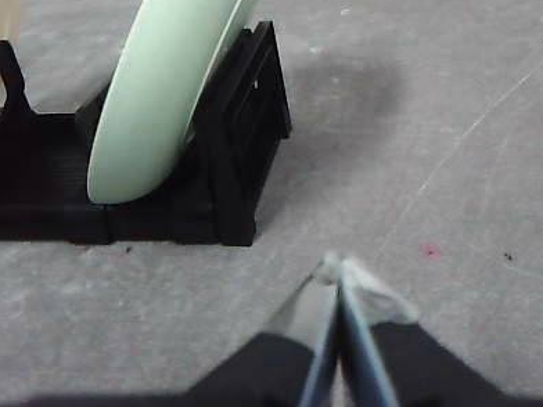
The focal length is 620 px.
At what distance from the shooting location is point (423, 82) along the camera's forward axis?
1.445 feet

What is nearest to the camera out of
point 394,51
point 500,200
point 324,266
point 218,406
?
point 218,406

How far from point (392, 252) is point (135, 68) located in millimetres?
151

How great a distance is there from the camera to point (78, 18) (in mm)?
661

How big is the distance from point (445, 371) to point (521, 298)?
0.206 meters

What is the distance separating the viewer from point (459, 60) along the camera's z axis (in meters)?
0.460

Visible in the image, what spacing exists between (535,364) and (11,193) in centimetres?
31.7

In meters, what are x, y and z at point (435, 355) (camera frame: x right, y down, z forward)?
(0.023, 0.022, 0.089)

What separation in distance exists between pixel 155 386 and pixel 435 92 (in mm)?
272

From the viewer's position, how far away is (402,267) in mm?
298

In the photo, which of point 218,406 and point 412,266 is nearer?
point 218,406

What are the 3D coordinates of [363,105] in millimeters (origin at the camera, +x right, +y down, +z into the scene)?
(64, -68, 429)

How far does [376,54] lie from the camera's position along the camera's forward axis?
1.614 feet

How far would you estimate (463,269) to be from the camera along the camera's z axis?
0.952ft

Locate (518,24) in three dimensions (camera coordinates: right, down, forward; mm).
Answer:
(205, -149, 493)

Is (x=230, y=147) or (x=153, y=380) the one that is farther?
(x=230, y=147)

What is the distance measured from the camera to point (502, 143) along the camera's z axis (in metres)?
0.364

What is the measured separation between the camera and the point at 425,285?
0.941 ft

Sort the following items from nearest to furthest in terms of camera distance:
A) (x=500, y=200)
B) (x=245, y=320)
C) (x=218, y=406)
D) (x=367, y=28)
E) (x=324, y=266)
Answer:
(x=218, y=406)
(x=324, y=266)
(x=245, y=320)
(x=500, y=200)
(x=367, y=28)

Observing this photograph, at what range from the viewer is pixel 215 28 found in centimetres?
25.5

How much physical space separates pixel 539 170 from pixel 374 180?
0.305ft

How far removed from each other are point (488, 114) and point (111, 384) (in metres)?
0.272

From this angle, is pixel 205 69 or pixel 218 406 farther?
pixel 205 69
